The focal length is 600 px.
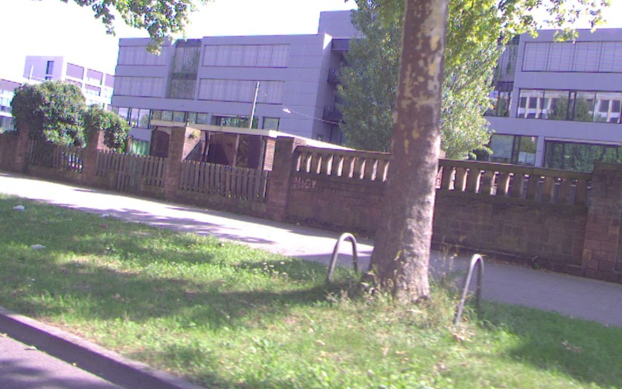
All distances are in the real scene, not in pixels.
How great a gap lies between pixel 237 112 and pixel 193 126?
4412 centimetres

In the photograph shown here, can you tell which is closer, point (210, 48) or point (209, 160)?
point (209, 160)

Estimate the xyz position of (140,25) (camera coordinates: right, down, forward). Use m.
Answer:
(-5.52, -5.33, 19.85)

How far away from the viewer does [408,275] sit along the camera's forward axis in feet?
21.4

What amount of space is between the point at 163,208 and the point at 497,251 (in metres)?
9.78

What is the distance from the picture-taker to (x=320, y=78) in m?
60.3

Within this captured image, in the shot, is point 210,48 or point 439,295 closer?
point 439,295

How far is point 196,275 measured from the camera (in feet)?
24.9

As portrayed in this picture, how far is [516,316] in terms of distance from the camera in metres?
7.80

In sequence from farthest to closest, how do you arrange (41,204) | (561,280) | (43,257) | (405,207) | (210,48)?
1. (210,48)
2. (41,204)
3. (561,280)
4. (43,257)
5. (405,207)

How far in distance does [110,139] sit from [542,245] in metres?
17.1

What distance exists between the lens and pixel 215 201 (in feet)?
65.5

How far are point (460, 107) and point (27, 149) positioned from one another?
1959 cm

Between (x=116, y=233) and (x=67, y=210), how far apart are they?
3535 millimetres

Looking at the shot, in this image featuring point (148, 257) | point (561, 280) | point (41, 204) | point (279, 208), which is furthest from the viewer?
point (279, 208)

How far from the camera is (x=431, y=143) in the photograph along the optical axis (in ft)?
21.9

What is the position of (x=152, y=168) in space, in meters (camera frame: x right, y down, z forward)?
(-5.66, -0.90, 21.89)

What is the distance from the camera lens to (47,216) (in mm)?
12494

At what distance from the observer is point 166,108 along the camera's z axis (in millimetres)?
72407

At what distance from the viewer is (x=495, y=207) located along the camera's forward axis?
14659 millimetres

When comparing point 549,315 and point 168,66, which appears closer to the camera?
point 549,315

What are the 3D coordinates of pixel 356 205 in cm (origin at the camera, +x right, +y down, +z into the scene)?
(134, 29, 1699)

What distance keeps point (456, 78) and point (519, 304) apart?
72.6 feet
